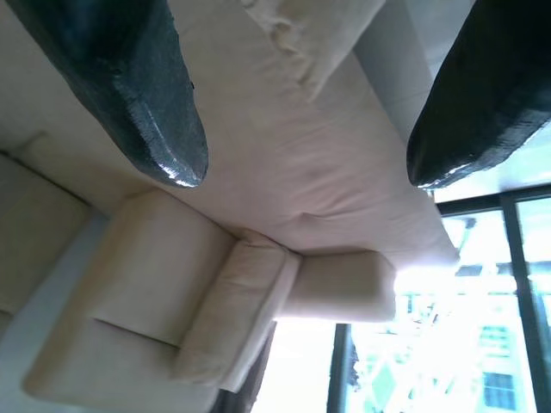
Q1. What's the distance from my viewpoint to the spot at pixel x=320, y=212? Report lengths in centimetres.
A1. 91.3

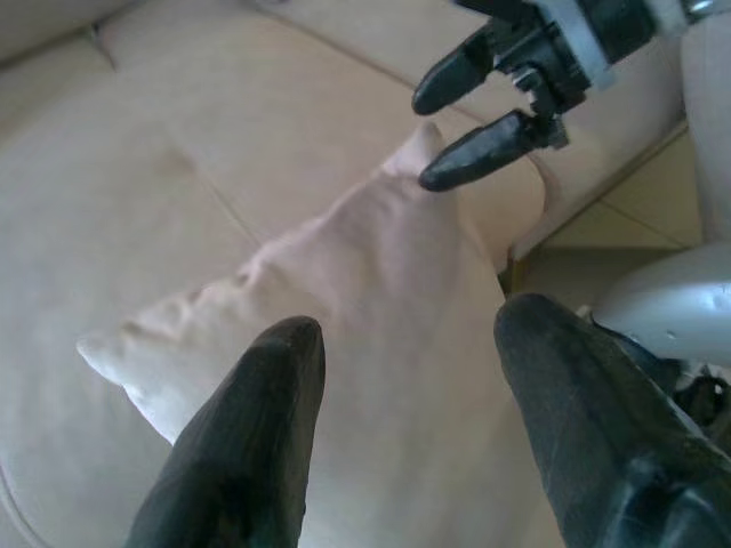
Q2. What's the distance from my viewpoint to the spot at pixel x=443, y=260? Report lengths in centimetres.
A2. 32.0

